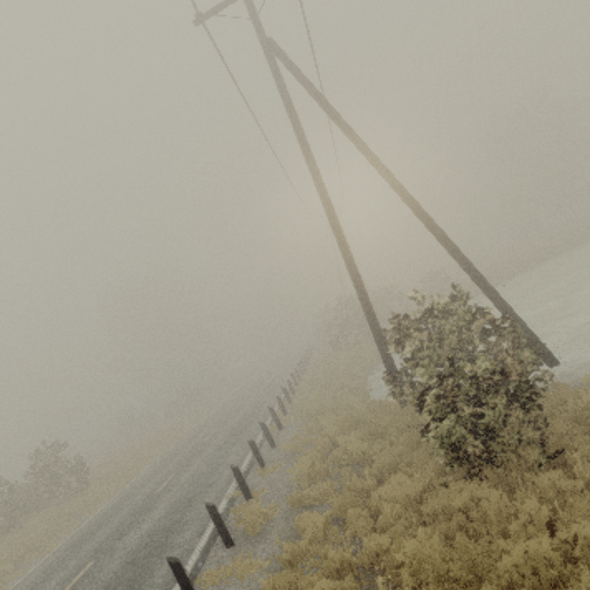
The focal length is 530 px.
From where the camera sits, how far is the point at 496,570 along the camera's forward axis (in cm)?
594

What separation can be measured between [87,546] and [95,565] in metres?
2.77

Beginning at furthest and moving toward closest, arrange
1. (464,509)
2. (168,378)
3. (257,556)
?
1. (168,378)
2. (257,556)
3. (464,509)

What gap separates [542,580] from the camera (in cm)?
565

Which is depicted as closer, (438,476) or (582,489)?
(582,489)

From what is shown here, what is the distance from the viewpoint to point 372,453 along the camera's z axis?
39.6ft

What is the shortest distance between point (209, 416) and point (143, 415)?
2605 centimetres

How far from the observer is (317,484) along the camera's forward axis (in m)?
11.8

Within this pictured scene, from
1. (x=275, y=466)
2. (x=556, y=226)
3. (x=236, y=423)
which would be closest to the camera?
(x=275, y=466)

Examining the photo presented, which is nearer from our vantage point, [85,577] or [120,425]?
[85,577]

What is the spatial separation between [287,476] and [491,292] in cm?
706

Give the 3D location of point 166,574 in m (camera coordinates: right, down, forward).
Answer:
(-2.58, 5.64, 9.62)

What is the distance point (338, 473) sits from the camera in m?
12.3

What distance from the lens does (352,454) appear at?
41.7 ft

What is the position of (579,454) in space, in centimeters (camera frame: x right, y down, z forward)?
(412, 244, 809)

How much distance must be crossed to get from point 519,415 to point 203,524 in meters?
7.78

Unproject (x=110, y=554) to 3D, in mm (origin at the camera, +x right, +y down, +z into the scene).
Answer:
(-4790, 6743, 12311)

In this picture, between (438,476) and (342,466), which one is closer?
(438,476)
